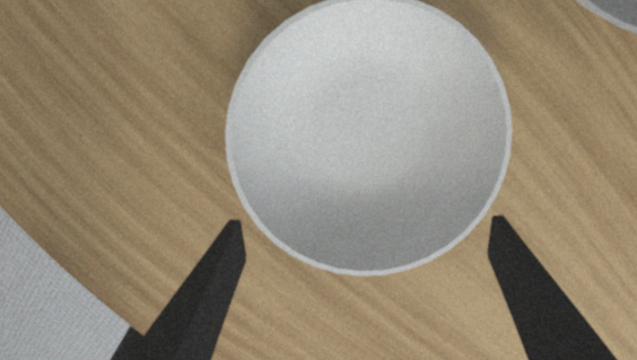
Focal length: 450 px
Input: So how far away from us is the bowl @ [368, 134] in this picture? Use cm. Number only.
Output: 24
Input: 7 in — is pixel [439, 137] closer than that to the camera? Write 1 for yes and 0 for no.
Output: 0
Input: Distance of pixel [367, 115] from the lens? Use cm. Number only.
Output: 23
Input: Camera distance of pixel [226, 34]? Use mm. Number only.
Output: 227
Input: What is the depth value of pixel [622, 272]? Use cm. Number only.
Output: 27
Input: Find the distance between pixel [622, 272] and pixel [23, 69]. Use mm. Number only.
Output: 424
